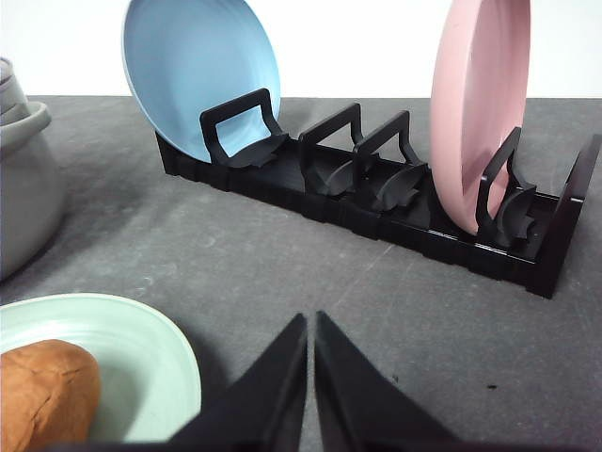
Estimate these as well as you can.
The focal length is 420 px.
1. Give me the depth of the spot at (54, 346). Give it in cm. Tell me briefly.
Roughly 21.5 cm from the viewpoint.
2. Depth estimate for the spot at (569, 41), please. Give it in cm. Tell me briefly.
About 61.3 cm.
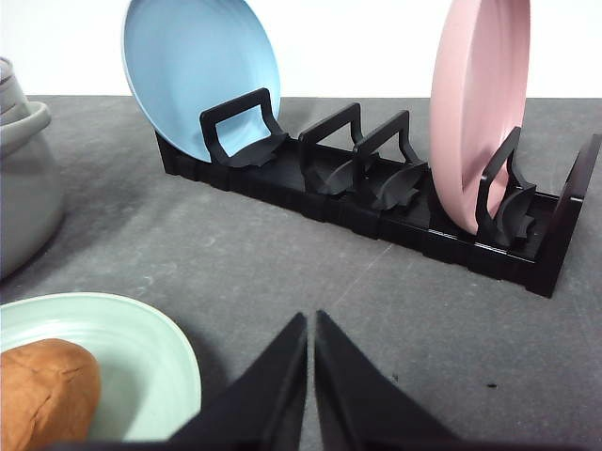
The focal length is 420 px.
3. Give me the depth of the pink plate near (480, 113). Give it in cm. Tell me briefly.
Roughly 36.1 cm from the viewpoint.
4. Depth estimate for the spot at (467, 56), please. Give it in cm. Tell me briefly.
About 23.7 cm.
